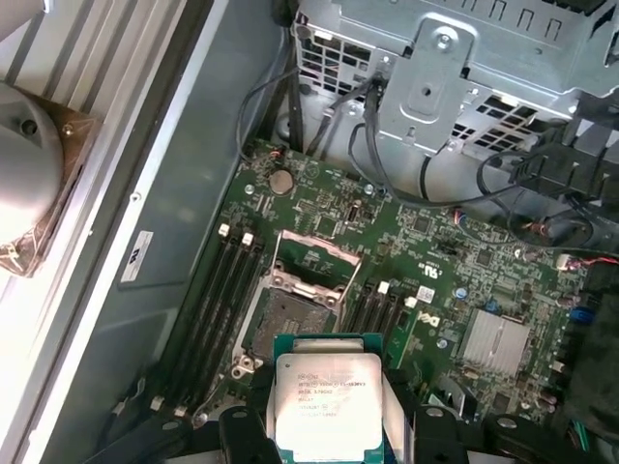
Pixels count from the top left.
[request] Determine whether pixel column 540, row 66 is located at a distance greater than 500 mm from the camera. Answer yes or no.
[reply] No.
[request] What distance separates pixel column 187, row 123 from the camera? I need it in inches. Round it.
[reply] About 8 in.
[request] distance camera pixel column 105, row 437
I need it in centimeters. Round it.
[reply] About 26 cm.
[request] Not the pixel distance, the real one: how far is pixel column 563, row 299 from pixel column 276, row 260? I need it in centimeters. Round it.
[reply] About 24 cm.
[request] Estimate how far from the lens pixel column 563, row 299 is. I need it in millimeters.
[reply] About 310 mm.
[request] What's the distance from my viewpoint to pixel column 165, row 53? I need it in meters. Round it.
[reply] About 0.18 m.
